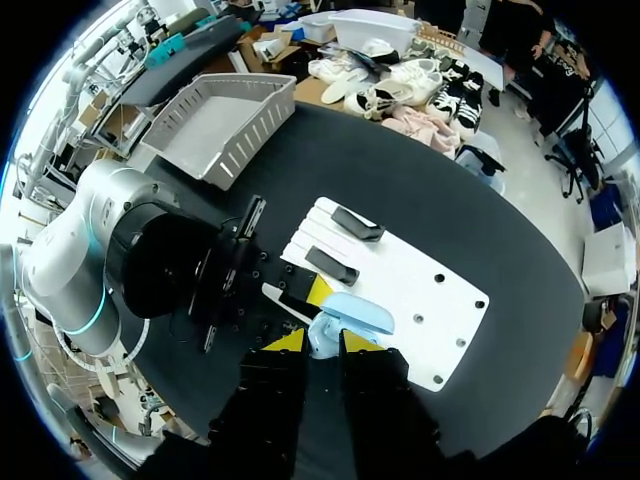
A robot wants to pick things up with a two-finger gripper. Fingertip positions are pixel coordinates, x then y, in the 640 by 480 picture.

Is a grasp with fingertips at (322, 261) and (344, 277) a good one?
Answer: No

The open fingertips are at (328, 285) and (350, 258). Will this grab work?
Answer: Yes

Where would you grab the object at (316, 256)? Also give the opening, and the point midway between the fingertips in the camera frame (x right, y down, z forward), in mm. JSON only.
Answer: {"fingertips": [[323, 282], [341, 254]], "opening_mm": 42, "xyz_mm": [10, 22, 266]}

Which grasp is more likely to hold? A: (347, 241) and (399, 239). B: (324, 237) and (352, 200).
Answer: B

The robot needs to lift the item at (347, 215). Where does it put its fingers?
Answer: [[348, 243], [364, 216]]

